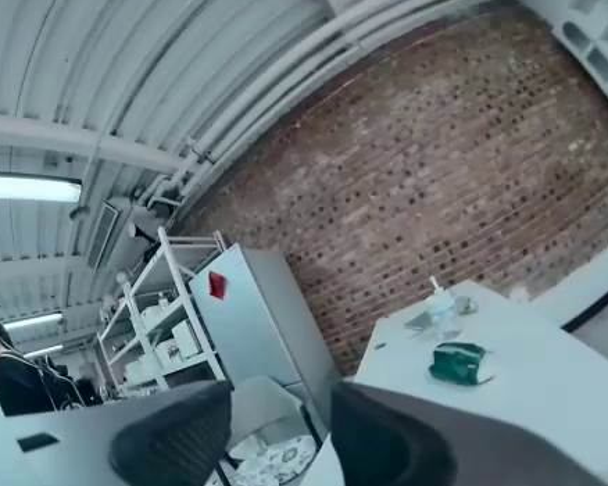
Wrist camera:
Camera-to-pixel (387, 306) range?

4.6 feet

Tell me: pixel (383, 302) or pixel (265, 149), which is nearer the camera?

Pixel (383, 302)

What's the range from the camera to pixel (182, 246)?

5.0 feet

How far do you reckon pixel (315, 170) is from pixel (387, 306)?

3.8 feet

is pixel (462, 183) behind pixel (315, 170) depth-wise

Nope

